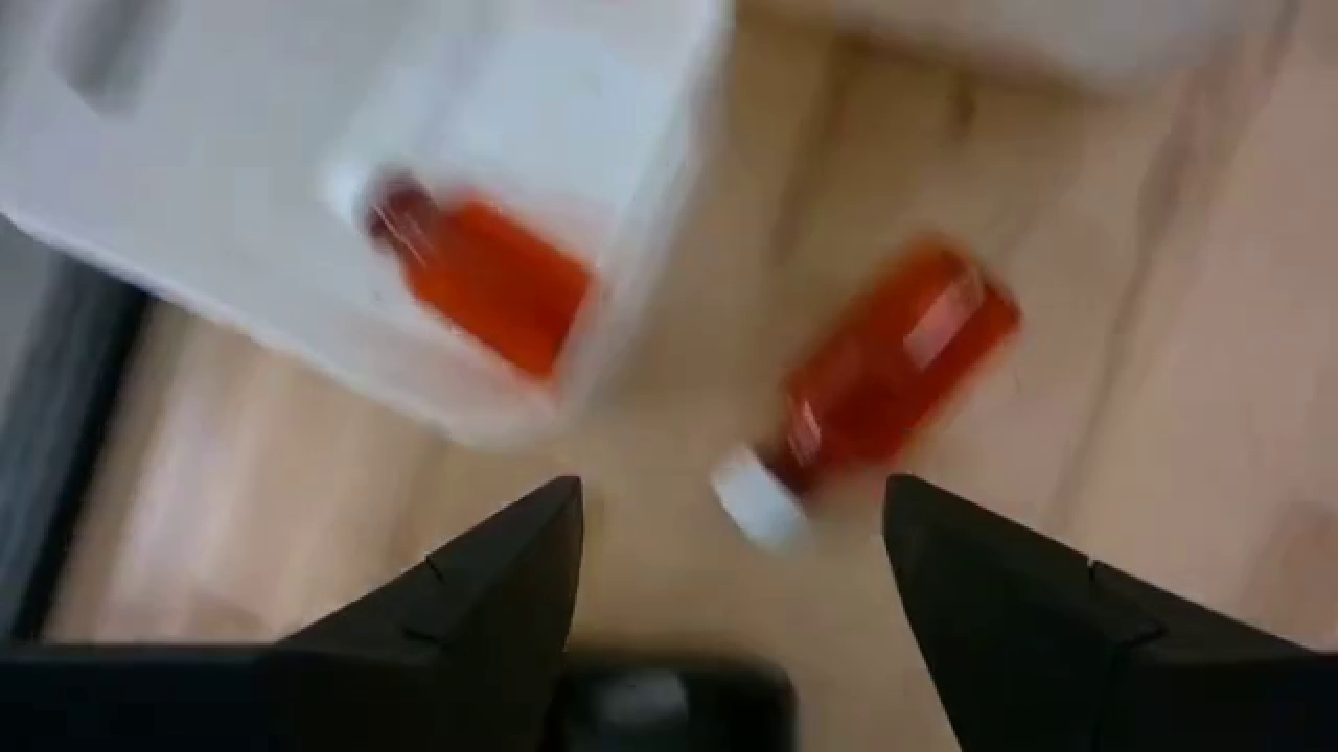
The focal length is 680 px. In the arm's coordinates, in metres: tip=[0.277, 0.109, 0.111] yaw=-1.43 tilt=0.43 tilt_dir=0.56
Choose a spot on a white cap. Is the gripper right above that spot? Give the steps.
White cap: at (759, 502)
Going straight down, the gripper lands at: (770, 458)
Error right in the picture ≈ -0.003 m
Error up in the picture ≈ -0.014 m
Picture right, in the arm's axes = (cos(yaw), sin(yaw)) = (cos(-1.43), sin(-1.43)) = (0.140, -0.990)
Picture up, in the arm's axes = (-sin(yaw), cos(yaw)) = (0.990, 0.140)
Move = error right * picture right + error up * picture up = -0.003 * (0.140, -0.990) + (-0.014) * (0.990, 0.140) = (-0.014, 0.001) m
Goal = tip + move = (0.277, 0.109) + (-0.014, 0.001) = (0.263, 0.110) m
Length of the move = sqrt((-0.014)^2 + 0.001^2) = 0.014 m
Lined up (within 0.02 m)? 0.014 < 0.02, so yes
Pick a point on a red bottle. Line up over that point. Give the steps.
Red bottle: at (916, 333)
Going straight down, the gripper lands at: (770, 458)
Error right in the picture ≈ 0.044 m
Error up in the picture ≈ 0.037 m
Picture right, in the arm's axes = (cos(yaw), sin(yaw)) = (cos(-1.43), sin(-1.43)) = (0.140, -0.990)
Picture up, in the arm's axes = (-sin(yaw), cos(yaw)) = (0.990, 0.140)
Move = error right * picture right + error up * picture up = 0.044 * (0.140, -0.990) + 0.037 * (0.990, 0.140) = (0.043, -0.038) m
Goal = tip + move = (0.277, 0.109) + (0.043, -0.038) = (0.320, 0.071) m
Length of the move = sqrt(0.043^2 + (-0.038)^2) = 0.057 m
Lined up before moving (within 0.02 m)? 0.057 >= 0.02, so no
